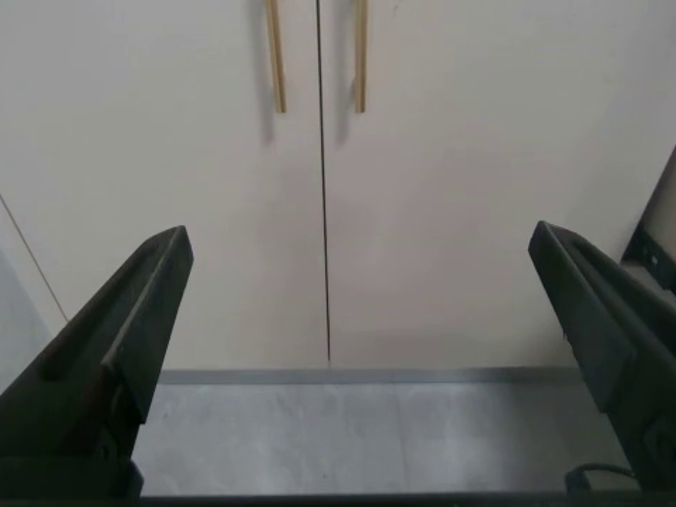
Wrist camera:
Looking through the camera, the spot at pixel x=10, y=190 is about 538 mm away.
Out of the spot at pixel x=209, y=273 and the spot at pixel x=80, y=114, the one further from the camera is the spot at pixel x=209, y=273.
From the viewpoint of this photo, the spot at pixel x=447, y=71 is 463 mm away.
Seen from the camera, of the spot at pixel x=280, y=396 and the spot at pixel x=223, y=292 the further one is the spot at pixel x=280, y=396.
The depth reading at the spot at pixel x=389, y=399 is 814 mm.
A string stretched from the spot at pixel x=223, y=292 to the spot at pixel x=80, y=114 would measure 283 mm.
